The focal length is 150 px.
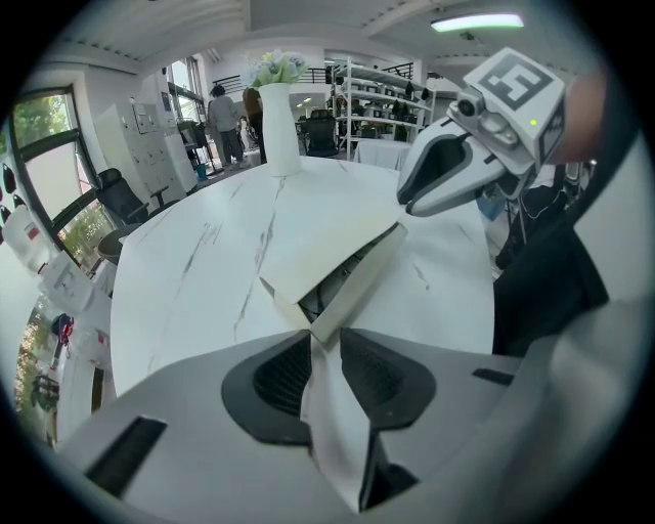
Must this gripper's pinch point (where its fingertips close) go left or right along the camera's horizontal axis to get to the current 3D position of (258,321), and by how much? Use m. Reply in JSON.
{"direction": "left", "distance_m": 0.064}

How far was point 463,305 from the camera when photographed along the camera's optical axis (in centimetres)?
11.8

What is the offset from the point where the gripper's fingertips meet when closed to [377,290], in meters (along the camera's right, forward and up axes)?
(0.043, 0.030, 0.022)

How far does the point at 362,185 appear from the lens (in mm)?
317

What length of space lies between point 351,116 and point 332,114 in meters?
0.450

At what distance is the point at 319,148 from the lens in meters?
2.438

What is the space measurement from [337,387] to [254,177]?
0.502m

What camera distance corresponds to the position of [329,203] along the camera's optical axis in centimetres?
26.0

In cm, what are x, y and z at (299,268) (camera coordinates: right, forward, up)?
(-2.3, 14.8, -1.1)

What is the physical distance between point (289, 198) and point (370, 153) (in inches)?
83.24

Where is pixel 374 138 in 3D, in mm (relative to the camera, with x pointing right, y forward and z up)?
(959, 2416, 2240)

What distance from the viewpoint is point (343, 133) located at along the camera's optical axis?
251.2 centimetres

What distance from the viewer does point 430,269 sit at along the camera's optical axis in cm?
15.1

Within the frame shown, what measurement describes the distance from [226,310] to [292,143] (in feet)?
1.350

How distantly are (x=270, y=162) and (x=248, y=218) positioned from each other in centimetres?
23.2

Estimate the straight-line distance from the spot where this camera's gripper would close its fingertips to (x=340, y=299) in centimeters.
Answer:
2.3

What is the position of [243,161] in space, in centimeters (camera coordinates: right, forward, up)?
(-185.7, 300.2, 222.4)

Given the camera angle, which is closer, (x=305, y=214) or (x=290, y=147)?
(x=305, y=214)

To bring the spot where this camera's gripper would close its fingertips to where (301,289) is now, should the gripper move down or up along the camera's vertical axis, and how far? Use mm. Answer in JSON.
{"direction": "up", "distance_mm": 26}

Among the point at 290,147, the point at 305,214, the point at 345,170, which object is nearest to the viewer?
the point at 305,214

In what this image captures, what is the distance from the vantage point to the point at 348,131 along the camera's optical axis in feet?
6.852

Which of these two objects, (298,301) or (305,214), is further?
(305,214)

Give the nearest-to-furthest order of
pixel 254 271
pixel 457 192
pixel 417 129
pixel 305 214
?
1. pixel 457 192
2. pixel 254 271
3. pixel 305 214
4. pixel 417 129

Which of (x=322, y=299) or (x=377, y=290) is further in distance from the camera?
(x=377, y=290)

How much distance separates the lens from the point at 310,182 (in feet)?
1.108

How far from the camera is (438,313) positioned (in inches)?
4.58

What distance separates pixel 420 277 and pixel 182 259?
1.009 feet
